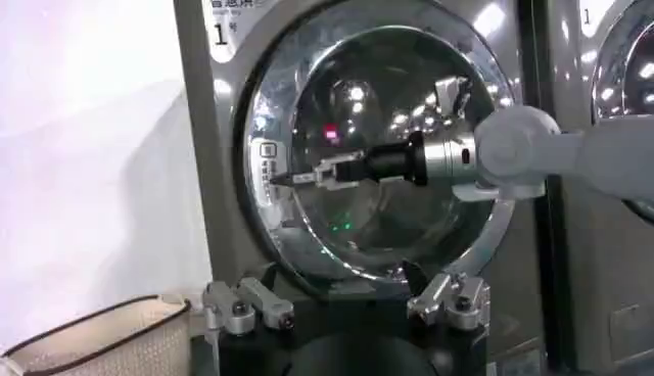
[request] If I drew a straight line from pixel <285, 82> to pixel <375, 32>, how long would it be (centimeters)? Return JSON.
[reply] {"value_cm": 17.5}
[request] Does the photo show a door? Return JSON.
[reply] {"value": true}
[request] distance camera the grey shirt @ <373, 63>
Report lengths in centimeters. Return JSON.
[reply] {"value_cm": null}
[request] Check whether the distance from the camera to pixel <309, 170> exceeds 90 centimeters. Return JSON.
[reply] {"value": false}
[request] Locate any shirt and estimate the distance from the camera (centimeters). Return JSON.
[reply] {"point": null, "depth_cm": null}
